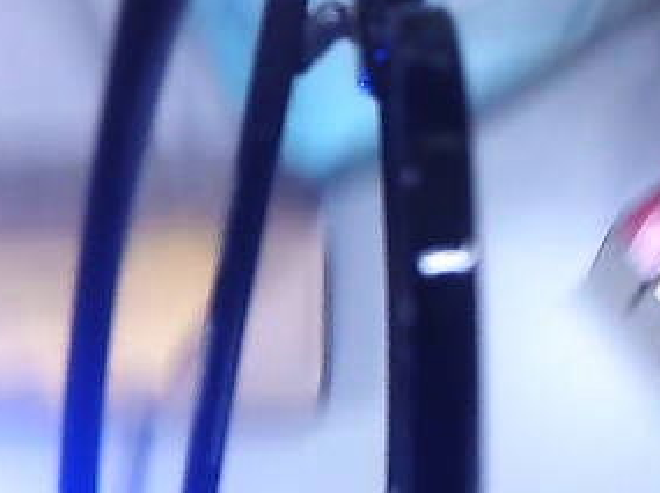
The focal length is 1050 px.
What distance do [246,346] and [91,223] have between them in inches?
2.74

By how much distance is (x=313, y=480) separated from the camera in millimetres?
335

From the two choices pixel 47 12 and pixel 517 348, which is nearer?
pixel 517 348

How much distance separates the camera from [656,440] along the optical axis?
12.64 inches

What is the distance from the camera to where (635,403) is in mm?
325

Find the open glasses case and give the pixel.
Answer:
(22, 308)

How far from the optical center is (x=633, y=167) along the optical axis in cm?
34.5

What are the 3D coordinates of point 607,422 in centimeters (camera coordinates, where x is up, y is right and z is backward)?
(-5.6, 8.8, -32.5)

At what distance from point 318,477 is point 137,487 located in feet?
0.188

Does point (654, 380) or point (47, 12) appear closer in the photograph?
point (654, 380)

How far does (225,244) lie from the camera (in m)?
0.345

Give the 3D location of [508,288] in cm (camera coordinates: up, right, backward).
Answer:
(-1.4, 5.8, -34.1)

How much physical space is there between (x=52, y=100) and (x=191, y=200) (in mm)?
62

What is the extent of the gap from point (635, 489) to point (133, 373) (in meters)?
0.162

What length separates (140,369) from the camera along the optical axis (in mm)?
341

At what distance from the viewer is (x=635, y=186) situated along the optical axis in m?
0.343

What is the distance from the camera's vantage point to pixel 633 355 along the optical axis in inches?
12.95
